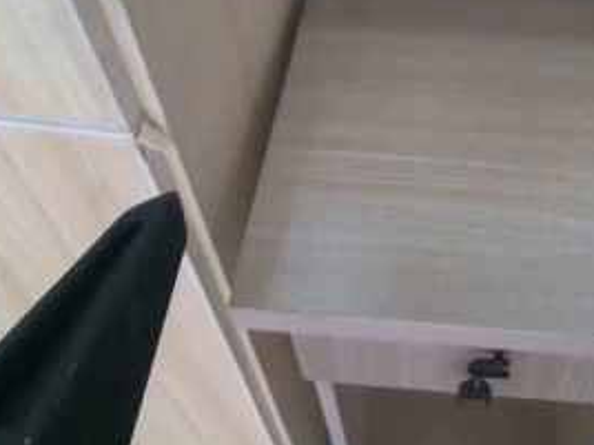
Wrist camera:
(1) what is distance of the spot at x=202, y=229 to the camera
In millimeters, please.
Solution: Around 515 millimeters.
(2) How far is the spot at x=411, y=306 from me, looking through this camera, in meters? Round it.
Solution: The spot at x=411, y=306 sits about 0.46 meters away.
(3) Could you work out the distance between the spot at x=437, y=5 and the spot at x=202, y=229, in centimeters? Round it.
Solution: Roughly 28 centimeters.
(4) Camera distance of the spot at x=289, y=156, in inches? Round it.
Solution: The camera is 21 inches from the spot at x=289, y=156.
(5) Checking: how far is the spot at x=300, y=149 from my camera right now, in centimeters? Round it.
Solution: The spot at x=300, y=149 sits about 54 centimeters away.
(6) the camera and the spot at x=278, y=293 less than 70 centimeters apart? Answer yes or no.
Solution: Yes
